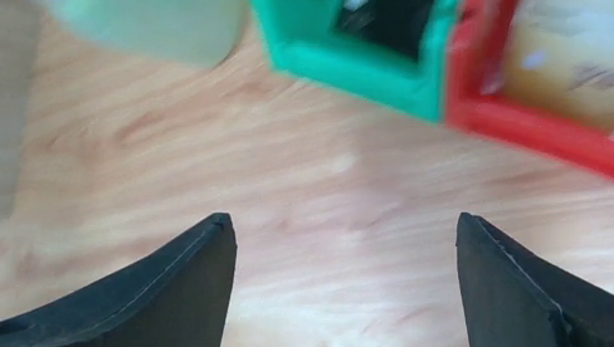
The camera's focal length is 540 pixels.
In camera coordinates, the surface at (249, 143) has a depth of forty-one centimetres.
In camera coordinates, the surface at (399, 99) has a depth of thirty-two centimetres.
In camera coordinates, the surface at (281, 289) has a depth of forty centimetres.
